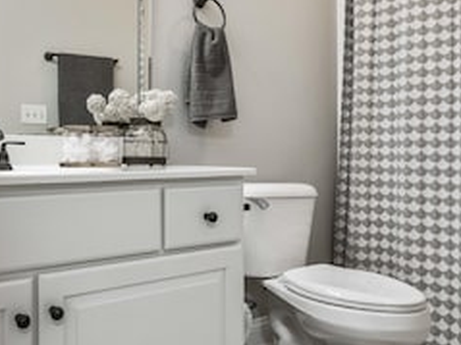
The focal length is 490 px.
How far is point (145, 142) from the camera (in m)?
1.610
